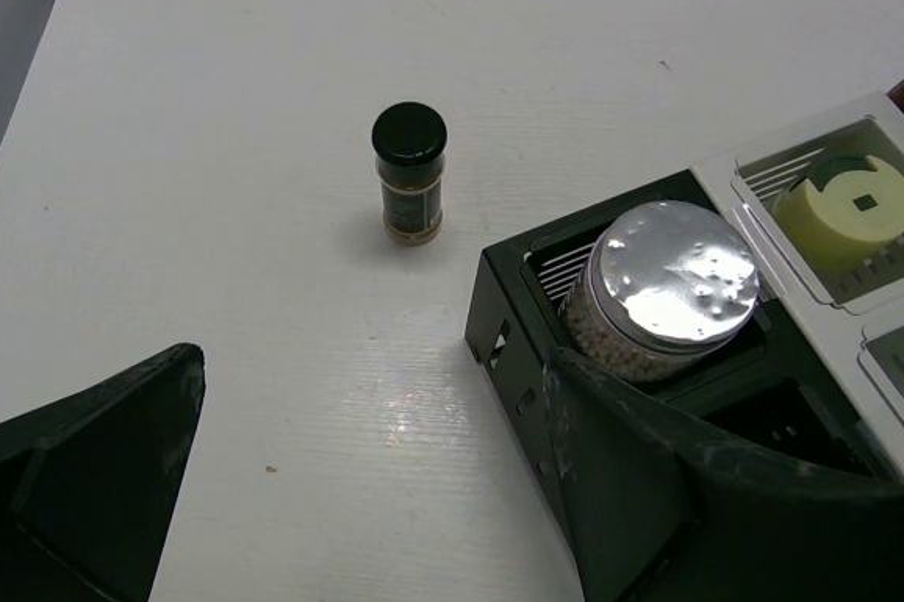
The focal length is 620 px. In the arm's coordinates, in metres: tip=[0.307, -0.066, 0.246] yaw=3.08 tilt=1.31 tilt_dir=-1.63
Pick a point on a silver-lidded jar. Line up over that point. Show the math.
Silver-lidded jar: at (671, 285)
Going straight down, the gripper lands at: (388, 482)
Offset right in the image ≈ 0.103 m
Offset up in the image ≈ 0.045 m
Image right, in the arm's axes = (cos(yaw), sin(yaw)) = (cos(3.08), sin(3.08)) = (-0.998, 0.062)
Image up, in the arm's axes = (-sin(yaw), cos(yaw)) = (-0.062, -0.998)
Move = offset right · image right + offset up · image up = 0.103 · (-0.998, 0.062) + 0.045 · (-0.062, -0.998) = (-0.106, -0.039) m
Goal = tip + move = (0.307, -0.066) + (-0.106, -0.039) = (0.201, -0.105) m
Distance to move = √((-0.106)² + (-0.039)²) = 0.113 m
Lined up already (within 0.02 m)? 0.113 ≥ 0.02, so no
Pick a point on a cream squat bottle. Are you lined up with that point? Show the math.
Cream squat bottle: at (839, 207)
Going straight down, the gripper lands at: (388, 482)
Offset right in the image ≈ 0.203 m
Offset up in the image ≈ 0.102 m
Image right, in the arm's axes = (cos(yaw), sin(yaw)) = (cos(3.08), sin(3.08)) = (-0.998, 0.062)
Image up, in the arm's axes = (-sin(yaw), cos(yaw)) = (-0.062, -0.998)
Move = offset right · image right + offset up · image up = 0.203 · (-0.998, 0.062) + 0.102 · (-0.062, -0.998) = (-0.209, -0.089) m
Goal = tip + move = (0.307, -0.066) + (-0.209, -0.089) = (0.098, -0.155) m
Distance to move = √((-0.209)² + (-0.089)²) = 0.227 m
Lined up (within 0.02 m)? 0.227 ≥ 0.02, so no
